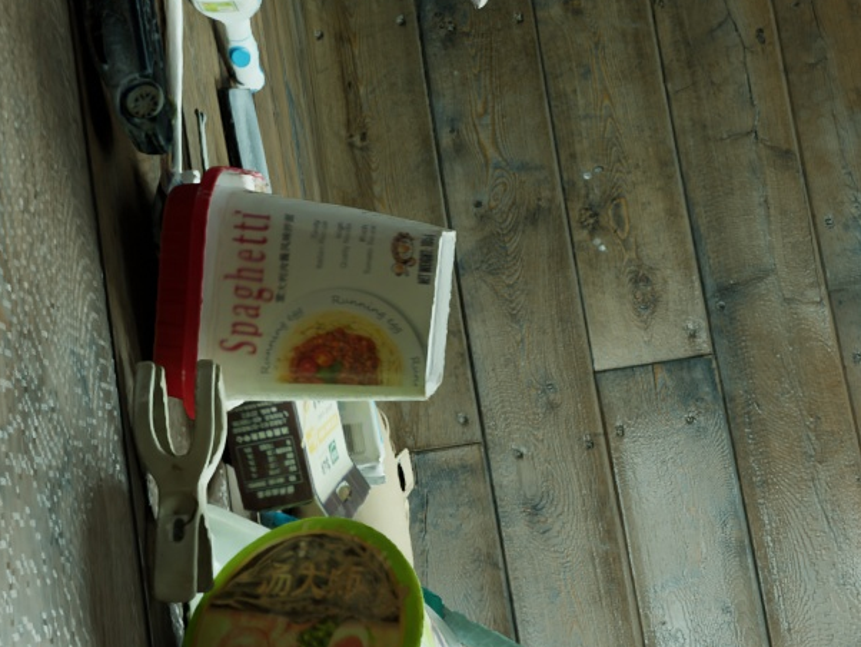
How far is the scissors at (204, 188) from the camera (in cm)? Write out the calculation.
Opposite edges: (204, 113), (200, 452)
Real size across the line of sight ≈ 20.2 cm
Size in pixels = √((204 - 200)² + (452 - 113)²) = 339 px
Focal length ≈ 1310 px
Depth = focal length × real size / size in pixels = 1310 × 20.2 / 339 = 78.1 cm
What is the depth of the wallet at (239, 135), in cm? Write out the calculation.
Opposite edges: (234, 85), (250, 174)
Real size across the line of sight ≈ 7.3 cm
Size in pixels = √((250 - 234)² + (174 - 85)²) = 90 px
Depth = focal length × real size / size in pixels = 1310 × 7.3 / 90 = 106.3 cm
